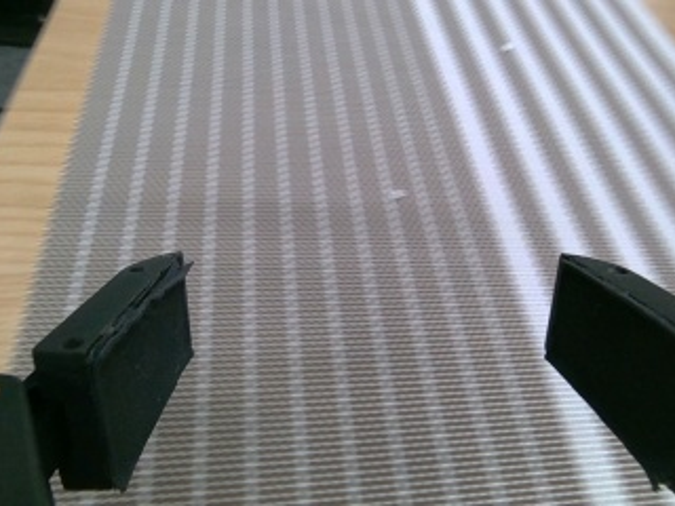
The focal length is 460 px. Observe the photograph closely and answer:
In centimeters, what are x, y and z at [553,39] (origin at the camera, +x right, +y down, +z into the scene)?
(11.5, -11.4, 24.4)

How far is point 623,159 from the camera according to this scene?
198mm

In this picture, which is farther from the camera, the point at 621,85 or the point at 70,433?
the point at 621,85

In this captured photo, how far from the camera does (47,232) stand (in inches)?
5.55

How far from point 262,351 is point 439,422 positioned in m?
0.053

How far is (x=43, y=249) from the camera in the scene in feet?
0.452

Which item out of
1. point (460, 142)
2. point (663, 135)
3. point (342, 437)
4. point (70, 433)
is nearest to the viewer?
point (70, 433)

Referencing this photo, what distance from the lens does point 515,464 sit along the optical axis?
0.404 ft

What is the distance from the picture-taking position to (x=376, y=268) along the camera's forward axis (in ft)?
0.496

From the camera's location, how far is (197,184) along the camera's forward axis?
0.524 feet

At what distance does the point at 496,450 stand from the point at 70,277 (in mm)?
132

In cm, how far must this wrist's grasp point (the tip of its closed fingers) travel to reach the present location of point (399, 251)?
4.6

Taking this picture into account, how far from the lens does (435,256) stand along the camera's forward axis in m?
0.157

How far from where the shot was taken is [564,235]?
0.170 metres

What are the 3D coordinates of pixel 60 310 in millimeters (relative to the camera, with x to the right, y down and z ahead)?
(-80, 17, 129)

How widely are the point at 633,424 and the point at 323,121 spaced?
0.148 metres

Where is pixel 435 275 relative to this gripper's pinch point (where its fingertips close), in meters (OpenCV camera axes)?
(0.025, 0.001, 0.040)

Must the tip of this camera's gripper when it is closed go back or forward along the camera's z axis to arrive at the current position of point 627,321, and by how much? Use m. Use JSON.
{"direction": "back", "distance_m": 0.037}

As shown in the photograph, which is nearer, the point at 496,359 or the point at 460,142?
the point at 496,359

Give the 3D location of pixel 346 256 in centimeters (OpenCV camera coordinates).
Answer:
(0.3, 0.1, 15.2)

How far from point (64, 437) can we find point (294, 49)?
190mm

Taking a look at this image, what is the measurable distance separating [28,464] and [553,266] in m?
0.158

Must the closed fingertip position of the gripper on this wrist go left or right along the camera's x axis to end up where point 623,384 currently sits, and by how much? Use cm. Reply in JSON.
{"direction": "right", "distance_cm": 4.0}

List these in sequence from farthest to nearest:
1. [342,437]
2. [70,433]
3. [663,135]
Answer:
[663,135] > [342,437] > [70,433]

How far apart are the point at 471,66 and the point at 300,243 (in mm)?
134

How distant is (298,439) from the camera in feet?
0.391
